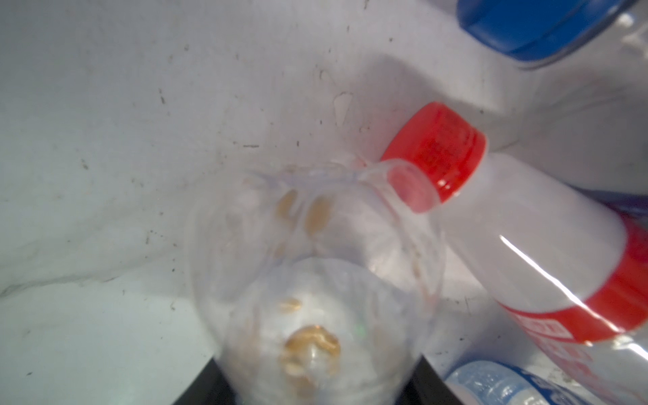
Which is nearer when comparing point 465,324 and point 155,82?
point 155,82

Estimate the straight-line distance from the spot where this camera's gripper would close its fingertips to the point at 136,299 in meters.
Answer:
0.08

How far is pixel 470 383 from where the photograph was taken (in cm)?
11.6

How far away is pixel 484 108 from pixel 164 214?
127 mm

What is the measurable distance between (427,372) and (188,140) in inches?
4.05

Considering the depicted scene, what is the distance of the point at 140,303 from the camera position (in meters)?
0.10

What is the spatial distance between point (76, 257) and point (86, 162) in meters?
0.04

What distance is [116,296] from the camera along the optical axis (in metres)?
0.10

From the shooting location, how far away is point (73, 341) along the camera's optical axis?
105mm

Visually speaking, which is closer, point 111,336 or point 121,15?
point 121,15

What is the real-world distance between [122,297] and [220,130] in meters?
0.08

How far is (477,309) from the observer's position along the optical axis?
0.375 feet

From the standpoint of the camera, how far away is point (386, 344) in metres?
0.08

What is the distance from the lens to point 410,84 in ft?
0.26

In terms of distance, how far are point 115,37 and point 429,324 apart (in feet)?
0.55

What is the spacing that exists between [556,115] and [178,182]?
14.4 cm

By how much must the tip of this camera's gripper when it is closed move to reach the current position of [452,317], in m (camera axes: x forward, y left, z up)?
(0.020, -0.067, -0.006)

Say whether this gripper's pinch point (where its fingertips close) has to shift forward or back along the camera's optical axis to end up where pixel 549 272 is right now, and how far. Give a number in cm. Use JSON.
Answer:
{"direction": "back", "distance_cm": 3.0}

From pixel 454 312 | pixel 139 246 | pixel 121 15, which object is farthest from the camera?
pixel 454 312

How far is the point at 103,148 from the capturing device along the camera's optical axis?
8.1cm

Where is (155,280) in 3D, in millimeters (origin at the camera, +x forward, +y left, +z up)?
(98, 71, -33)

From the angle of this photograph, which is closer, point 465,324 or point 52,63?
point 52,63

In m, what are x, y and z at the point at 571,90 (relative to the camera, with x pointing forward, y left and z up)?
(0.083, -0.092, 0.037)

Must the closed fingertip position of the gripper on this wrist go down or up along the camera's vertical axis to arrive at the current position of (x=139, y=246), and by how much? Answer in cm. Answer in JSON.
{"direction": "up", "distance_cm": 3.2}

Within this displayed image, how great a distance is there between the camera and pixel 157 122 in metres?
0.08

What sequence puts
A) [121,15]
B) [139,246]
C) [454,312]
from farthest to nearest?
[454,312]
[139,246]
[121,15]

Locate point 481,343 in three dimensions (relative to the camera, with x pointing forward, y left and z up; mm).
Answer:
(121, -87, -72)
